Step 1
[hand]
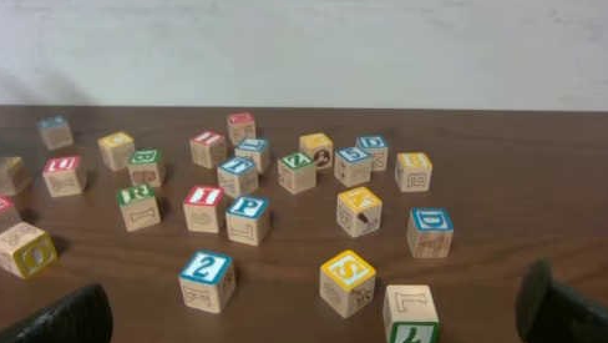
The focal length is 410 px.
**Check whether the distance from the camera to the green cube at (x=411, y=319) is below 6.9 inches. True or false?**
false

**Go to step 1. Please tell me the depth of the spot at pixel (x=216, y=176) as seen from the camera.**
17.7 inches

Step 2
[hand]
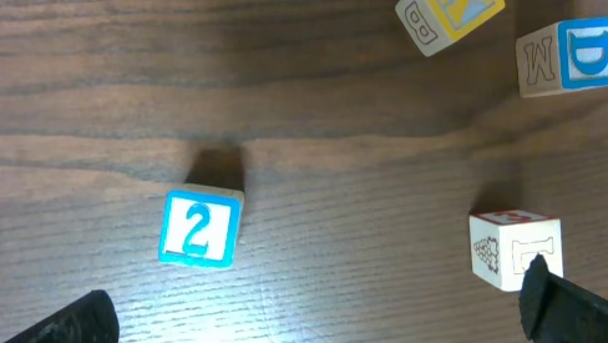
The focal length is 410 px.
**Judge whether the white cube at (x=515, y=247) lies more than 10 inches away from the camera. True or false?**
false

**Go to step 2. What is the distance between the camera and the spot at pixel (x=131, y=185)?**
7.4 inches

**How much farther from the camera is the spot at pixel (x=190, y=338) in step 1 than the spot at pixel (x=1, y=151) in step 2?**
3.7 inches

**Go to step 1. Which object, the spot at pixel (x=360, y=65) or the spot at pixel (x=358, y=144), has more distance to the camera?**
the spot at pixel (x=360, y=65)

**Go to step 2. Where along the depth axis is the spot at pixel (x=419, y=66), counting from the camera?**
7.9 inches

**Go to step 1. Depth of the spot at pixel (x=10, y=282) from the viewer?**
12.7 inches

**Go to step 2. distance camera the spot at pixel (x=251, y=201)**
7.7 inches

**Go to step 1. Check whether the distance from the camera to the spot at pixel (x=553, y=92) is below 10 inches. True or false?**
false

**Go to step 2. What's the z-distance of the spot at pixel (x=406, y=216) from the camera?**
8.0 inches

